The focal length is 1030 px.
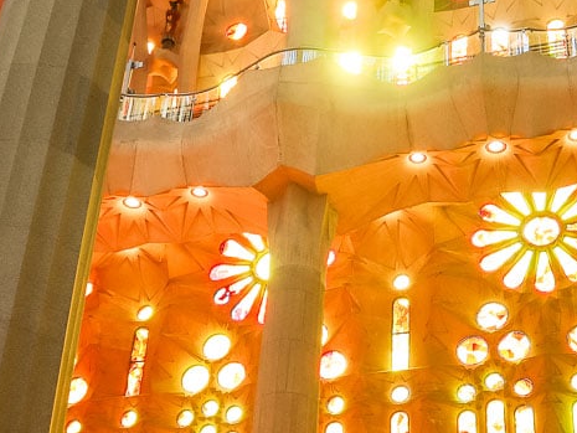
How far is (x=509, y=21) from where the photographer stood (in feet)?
73.3

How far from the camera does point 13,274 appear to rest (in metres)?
7.63

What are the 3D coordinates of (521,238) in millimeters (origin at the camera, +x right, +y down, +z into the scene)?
(4894, 464, 21371)

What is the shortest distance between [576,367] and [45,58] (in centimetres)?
1423

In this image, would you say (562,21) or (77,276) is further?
(562,21)

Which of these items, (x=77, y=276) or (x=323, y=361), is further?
(x=323, y=361)

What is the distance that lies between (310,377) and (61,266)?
6.93m

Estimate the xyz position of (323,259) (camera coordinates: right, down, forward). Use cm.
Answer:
(53, 66, 1558)

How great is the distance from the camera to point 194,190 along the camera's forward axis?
1712cm

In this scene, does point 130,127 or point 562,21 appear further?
point 562,21

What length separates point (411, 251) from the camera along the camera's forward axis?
21504 mm

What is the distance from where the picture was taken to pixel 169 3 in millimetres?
23169

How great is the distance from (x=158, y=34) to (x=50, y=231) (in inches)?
658

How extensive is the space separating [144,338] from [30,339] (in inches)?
630

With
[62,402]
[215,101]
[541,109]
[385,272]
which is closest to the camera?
[62,402]

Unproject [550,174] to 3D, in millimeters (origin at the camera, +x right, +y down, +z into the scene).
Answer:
(4129, -667, 16097)

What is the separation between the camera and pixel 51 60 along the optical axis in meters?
8.69

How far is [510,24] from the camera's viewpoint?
22.3 metres

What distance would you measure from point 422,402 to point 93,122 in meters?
12.9

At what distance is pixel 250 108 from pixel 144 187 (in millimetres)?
2262

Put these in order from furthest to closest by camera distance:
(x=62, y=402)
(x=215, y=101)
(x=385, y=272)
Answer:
(x=385, y=272)
(x=215, y=101)
(x=62, y=402)

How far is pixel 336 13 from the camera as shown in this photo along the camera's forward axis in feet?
55.3

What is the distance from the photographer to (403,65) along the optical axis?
16.6m
